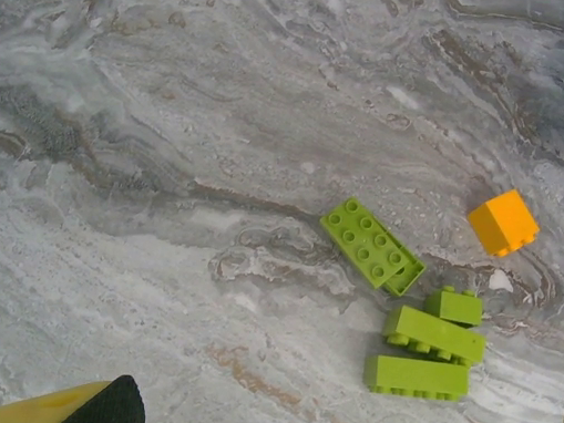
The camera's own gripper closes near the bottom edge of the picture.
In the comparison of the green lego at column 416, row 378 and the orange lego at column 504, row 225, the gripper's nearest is the green lego.
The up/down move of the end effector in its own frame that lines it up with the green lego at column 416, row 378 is 129 mm down.
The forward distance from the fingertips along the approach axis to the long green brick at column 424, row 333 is 169 mm.
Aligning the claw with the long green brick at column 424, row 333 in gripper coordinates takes 51 mm to the right and 109 mm down.
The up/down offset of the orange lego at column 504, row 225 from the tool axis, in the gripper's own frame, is 59 mm down.
